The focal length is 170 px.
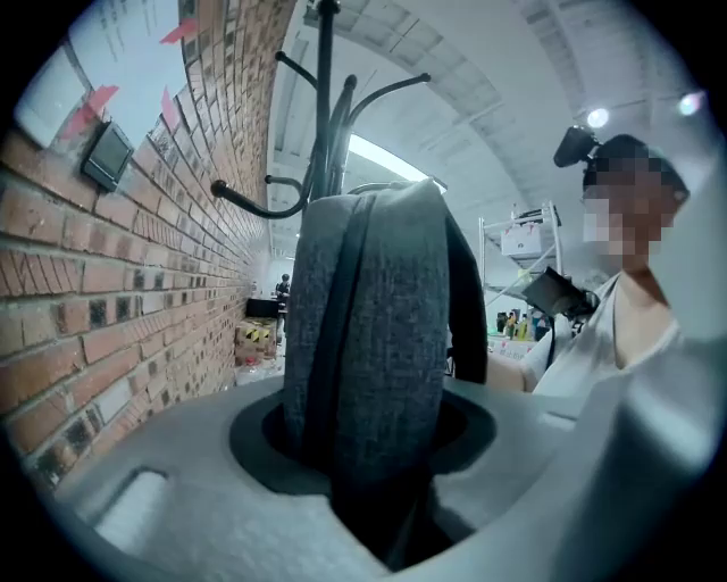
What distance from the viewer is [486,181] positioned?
5.726 ft

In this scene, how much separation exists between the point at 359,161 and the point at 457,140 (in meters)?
1.184

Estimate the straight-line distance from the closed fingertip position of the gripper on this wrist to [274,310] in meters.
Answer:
2.284

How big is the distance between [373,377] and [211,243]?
96.5 cm

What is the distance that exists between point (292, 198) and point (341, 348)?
348.1 cm

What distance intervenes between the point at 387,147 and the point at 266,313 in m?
2.472

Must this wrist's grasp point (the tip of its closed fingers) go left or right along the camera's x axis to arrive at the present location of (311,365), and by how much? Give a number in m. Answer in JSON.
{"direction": "left", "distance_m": 0.031}

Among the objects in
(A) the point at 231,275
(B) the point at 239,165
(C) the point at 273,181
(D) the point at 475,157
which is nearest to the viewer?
(C) the point at 273,181

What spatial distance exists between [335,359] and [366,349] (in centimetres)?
1.4

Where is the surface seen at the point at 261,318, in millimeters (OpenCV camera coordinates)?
(-1253, 371, 1922)

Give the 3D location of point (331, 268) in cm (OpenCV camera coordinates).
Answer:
(-1.4, -0.9, 7.5)

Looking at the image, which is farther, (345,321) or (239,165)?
(239,165)

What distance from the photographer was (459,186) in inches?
80.01

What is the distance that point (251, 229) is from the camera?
1515 millimetres

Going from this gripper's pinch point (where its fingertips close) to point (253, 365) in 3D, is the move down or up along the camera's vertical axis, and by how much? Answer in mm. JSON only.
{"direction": "down", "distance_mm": 716}

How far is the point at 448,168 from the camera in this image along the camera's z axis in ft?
5.728

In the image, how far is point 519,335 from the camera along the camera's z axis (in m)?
1.033

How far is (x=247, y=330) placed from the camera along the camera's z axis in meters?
1.424

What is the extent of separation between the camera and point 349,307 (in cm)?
7.4

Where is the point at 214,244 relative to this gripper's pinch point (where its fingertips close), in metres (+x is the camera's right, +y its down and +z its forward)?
(-0.748, -0.271, 0.569)

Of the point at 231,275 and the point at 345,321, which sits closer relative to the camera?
the point at 345,321

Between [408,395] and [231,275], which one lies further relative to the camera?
[231,275]

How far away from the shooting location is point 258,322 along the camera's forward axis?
1754mm

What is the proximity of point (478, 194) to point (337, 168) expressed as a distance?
111.52 inches

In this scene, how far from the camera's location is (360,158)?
1843mm

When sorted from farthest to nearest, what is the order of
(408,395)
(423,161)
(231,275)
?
(423,161) → (231,275) → (408,395)

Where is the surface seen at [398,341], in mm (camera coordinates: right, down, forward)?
(14, 22, 69)
